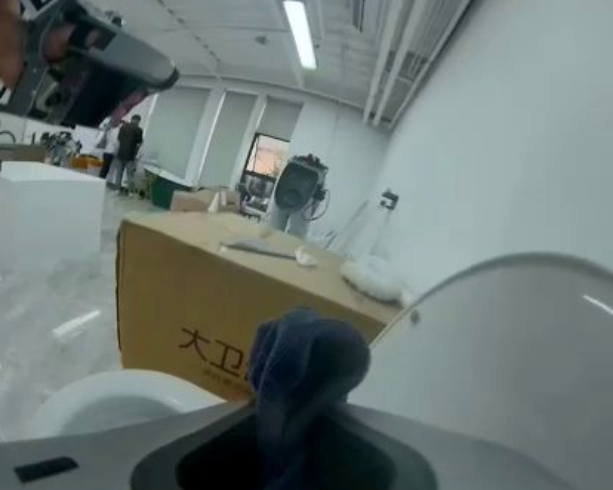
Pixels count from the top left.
- real distance the spot at (181, 169) to the spot at (400, 163) (feet): 12.4
- viewer distance to the spot at (181, 169) (feet): 12.7
- the spot at (311, 95)-the spot at (372, 311) closer to camera: spot at (372, 311)
- estimated 3D distance, the spot at (333, 153) to the spot at (311, 95) (feet): 3.6
- the spot at (175, 135) distance to camera (feet): 12.5
